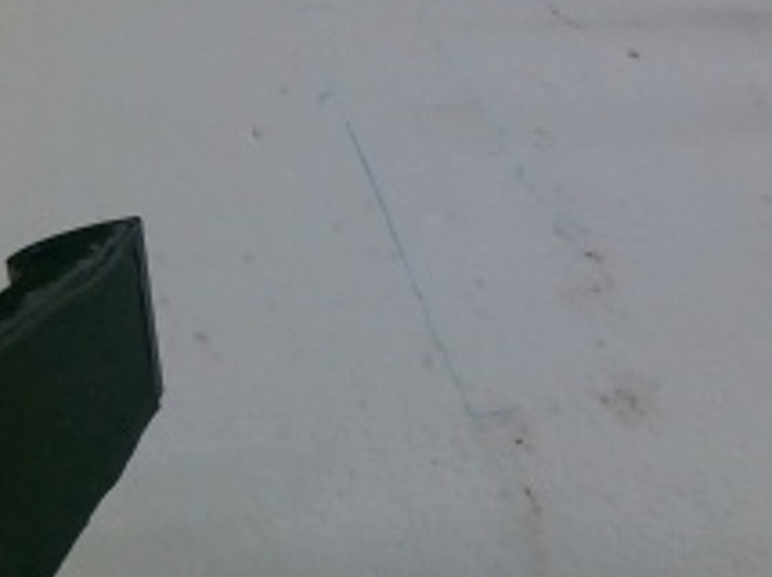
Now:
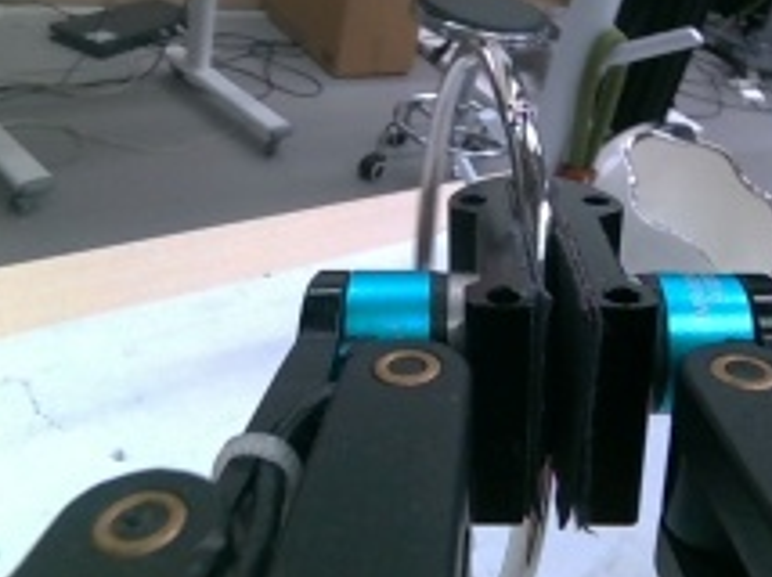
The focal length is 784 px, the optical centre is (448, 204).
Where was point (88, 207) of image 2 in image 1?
hidden
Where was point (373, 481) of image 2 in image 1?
on the gripper
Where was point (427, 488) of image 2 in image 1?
on the gripper
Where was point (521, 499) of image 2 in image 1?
on the gripper
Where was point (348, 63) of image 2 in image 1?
out of view
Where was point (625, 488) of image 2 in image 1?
on the gripper
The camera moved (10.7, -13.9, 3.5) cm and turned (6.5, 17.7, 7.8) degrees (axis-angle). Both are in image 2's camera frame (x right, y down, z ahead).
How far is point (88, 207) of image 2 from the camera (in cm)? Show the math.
Same point in image 1: hidden, so can't triangulate
Estimated depth ≈ 154.4 cm
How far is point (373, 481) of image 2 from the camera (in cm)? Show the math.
Same point in image 1: it moves with the camera, so can't triangulate
Estimated depth ≈ 5.7 cm
